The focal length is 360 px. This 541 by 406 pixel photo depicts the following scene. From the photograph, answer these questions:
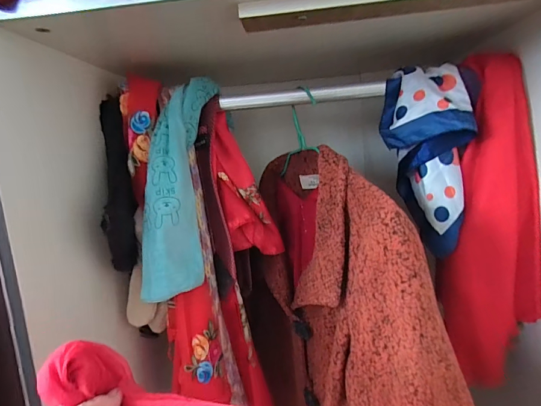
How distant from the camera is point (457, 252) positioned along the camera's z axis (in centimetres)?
53.6

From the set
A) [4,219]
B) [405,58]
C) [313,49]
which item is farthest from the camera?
[313,49]

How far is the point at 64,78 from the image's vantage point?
1.644 ft

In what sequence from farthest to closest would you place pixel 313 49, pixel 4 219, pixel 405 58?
pixel 313 49 > pixel 405 58 > pixel 4 219

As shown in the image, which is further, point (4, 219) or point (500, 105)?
point (500, 105)

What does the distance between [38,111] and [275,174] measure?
0.386 meters

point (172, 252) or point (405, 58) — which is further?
point (405, 58)

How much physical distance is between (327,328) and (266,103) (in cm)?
38.2

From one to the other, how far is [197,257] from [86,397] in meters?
0.262

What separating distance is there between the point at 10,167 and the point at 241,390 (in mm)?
519

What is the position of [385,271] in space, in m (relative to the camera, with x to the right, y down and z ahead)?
(0.137, 0.083, 0.427)

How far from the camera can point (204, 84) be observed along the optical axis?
1.872 feet

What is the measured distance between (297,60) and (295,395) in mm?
748

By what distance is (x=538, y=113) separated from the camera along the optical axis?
503 millimetres

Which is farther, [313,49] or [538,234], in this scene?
[313,49]

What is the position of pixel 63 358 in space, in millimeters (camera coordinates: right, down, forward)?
(-163, 122, 281)

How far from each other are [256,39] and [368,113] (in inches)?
12.95

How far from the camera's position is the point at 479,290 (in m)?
0.530

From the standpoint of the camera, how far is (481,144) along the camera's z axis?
1.750 feet

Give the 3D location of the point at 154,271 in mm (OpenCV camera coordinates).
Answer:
(-161, 95, 496)

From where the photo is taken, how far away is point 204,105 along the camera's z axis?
578mm

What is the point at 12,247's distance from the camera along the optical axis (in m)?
0.389

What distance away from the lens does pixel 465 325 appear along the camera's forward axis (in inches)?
21.26
